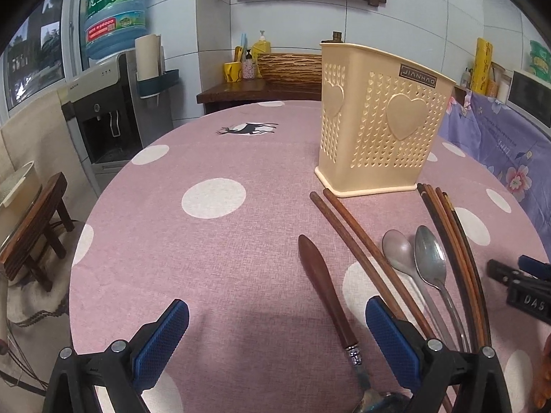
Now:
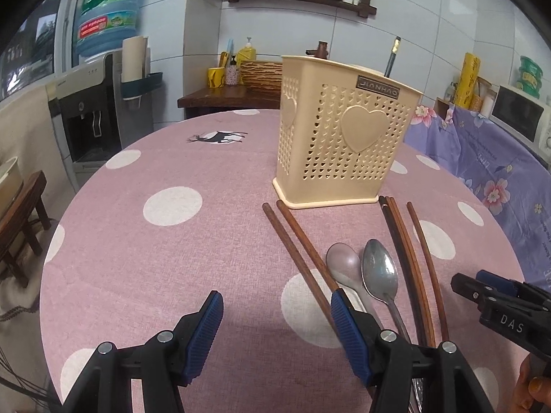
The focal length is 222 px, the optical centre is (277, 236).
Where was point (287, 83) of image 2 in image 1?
[330, 71]
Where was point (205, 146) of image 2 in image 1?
[236, 138]
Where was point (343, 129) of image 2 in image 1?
[388, 117]
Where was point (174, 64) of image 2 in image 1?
[189, 61]
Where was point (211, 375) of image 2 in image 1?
[278, 373]
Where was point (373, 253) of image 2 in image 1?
[424, 239]
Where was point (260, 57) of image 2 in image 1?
[275, 50]
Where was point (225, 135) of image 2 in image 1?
[256, 127]
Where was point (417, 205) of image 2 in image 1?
[450, 192]
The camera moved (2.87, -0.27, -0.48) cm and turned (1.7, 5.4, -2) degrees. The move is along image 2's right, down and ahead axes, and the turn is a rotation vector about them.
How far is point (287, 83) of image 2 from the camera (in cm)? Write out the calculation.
In image 1: (330, 71)
Lens distortion: too large to triangulate
Estimated depth ≈ 17.0 cm
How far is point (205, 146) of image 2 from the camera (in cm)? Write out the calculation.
In image 1: (236, 138)
Lens distortion: too large to triangulate
Estimated depth ≈ 33.4 cm
